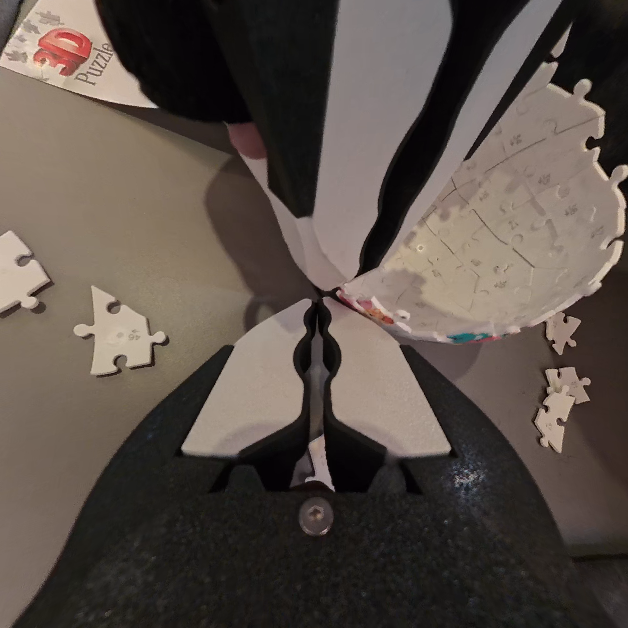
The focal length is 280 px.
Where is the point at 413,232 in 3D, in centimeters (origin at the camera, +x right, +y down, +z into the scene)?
(6.5, -5.2, 17.9)

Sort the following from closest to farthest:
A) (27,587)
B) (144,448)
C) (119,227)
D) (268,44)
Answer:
(268,44) → (144,448) → (27,587) → (119,227)

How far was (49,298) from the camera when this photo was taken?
13.1cm

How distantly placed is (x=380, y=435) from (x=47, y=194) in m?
0.187

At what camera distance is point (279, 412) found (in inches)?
2.81

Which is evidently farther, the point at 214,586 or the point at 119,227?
the point at 119,227

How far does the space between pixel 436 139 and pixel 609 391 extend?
0.267m

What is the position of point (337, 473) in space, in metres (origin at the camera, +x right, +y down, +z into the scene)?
(0.013, 0.083, 0.141)

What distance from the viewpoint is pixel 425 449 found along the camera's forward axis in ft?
0.204

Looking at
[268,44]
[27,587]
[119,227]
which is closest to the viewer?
[268,44]

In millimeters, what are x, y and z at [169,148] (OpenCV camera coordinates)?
(-82, -94, 166)

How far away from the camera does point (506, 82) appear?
0.068 metres

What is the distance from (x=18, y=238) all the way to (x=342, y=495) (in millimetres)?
177

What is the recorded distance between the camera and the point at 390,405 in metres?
0.073

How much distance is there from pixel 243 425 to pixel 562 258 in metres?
0.149

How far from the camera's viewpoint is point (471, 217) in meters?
0.164

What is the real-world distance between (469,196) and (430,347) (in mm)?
93

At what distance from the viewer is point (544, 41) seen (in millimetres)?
66

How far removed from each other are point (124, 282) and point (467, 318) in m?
0.172

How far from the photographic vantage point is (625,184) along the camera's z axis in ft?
0.967

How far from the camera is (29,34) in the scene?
0.530ft

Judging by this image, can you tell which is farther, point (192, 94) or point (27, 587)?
point (27, 587)

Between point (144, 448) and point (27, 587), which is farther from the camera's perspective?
point (27, 587)
